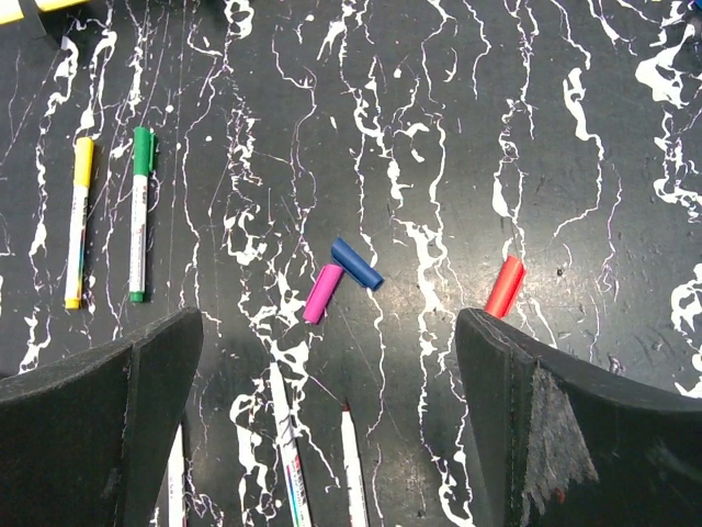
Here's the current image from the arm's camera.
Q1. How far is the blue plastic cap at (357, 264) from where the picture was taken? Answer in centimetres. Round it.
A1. 29 centimetres

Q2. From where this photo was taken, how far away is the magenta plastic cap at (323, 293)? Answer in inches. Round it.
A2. 11 inches

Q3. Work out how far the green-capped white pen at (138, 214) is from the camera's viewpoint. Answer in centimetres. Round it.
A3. 33 centimetres

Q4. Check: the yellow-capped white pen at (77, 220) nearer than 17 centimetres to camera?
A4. no

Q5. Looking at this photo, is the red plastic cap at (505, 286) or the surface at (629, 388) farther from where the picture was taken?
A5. the red plastic cap at (505, 286)

